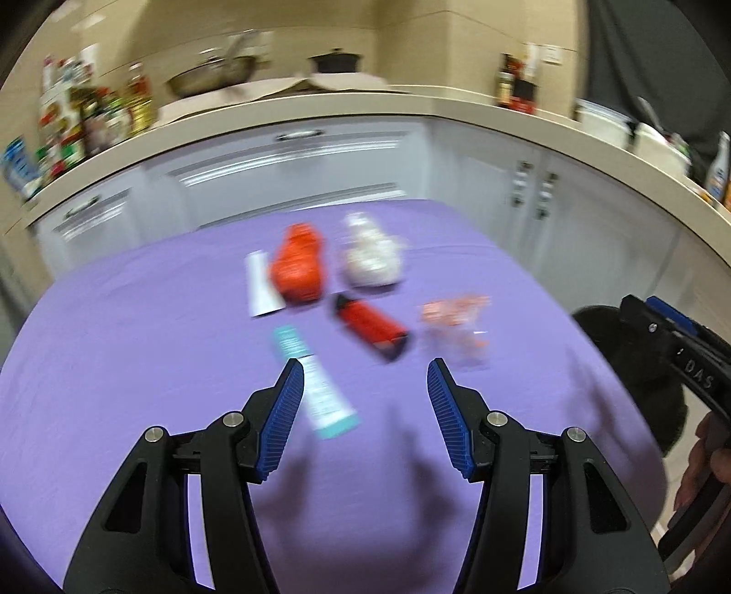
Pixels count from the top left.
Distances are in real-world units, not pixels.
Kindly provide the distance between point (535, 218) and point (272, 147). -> That's roughly 656 mm.
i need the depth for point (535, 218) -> Close to 561 mm.
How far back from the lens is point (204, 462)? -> 54 mm, roughly.
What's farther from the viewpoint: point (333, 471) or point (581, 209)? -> Point (581, 209).
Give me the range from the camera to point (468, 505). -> Maybe 120 mm.
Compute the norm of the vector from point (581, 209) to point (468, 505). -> It comes to 594 mm.
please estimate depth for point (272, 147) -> The depth is 599 mm.
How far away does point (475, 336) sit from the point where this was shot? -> Maybe 215 mm.
